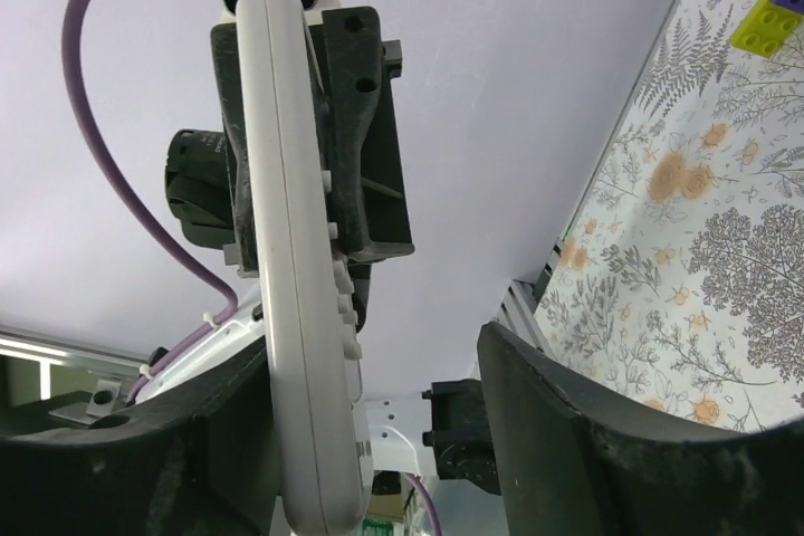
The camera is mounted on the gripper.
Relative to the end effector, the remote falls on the left.
